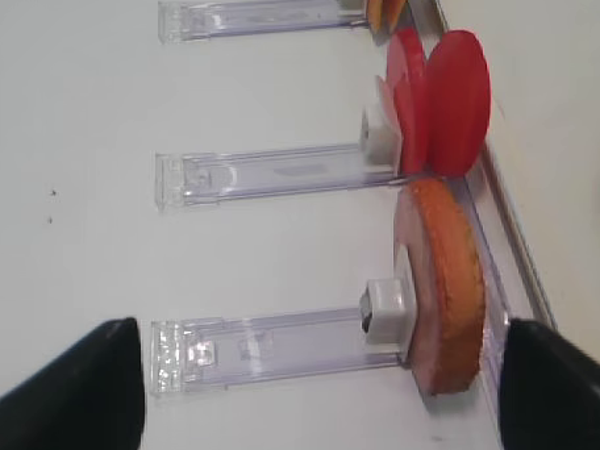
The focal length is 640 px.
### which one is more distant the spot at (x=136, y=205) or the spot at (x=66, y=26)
the spot at (x=66, y=26)

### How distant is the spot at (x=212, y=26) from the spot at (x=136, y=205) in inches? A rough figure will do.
approximately 7 in

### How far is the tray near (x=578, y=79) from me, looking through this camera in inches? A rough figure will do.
approximately 17 in

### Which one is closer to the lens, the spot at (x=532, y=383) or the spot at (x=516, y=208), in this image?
the spot at (x=532, y=383)

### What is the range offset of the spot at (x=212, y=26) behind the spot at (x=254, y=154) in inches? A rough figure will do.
approximately 3 in

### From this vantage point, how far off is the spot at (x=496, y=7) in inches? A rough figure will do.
approximately 19 in

